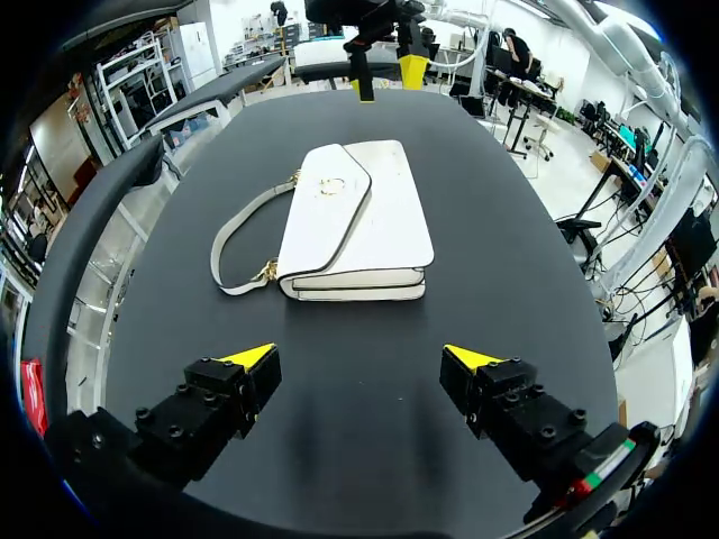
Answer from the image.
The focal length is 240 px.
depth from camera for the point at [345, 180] 24.7 cm.
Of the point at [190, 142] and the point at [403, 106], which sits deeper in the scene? The point at [190, 142].
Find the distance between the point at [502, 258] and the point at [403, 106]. 50.5 cm.
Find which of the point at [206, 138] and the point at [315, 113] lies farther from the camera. The point at [206, 138].
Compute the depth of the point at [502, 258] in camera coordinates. 25.7 cm.
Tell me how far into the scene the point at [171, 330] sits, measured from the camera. 21.4 cm.
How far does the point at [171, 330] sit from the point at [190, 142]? 354.7 cm.
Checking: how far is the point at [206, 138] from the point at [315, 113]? 294.8 cm.
